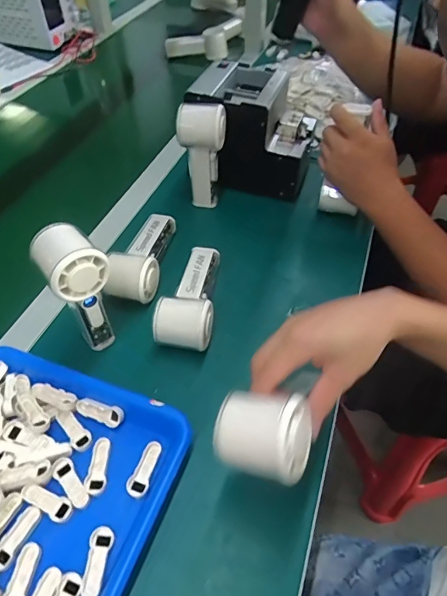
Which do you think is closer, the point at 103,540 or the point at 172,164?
the point at 103,540

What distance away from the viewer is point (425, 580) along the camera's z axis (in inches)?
18.39

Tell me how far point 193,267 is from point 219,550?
0.30 meters

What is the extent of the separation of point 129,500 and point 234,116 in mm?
495

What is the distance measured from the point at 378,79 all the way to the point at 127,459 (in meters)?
0.61

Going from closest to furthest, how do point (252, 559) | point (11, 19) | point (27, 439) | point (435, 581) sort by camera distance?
point (252, 559) < point (27, 439) < point (435, 581) < point (11, 19)

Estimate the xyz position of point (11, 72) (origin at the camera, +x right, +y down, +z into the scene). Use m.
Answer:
(-0.483, -0.512, 0.954)

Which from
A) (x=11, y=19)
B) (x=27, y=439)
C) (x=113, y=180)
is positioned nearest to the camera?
(x=27, y=439)

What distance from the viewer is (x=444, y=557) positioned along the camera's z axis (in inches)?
19.38

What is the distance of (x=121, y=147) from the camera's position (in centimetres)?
151.1

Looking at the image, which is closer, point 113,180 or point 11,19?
point 11,19

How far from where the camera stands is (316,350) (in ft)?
1.10

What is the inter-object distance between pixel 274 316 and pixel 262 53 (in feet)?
2.77

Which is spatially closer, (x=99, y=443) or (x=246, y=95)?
(x=99, y=443)

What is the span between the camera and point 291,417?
0.30 m

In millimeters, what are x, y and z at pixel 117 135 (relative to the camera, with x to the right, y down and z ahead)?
(-372, -568, 1468)

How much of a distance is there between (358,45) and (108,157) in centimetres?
114.6

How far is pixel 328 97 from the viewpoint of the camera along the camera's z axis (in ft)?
2.69

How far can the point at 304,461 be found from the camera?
1.022 feet

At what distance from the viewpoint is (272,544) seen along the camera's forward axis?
35.6 centimetres

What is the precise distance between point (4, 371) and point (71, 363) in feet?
0.22

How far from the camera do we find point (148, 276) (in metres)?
0.51

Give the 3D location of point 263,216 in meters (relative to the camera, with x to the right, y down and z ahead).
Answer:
(0.062, -0.126, 0.652)
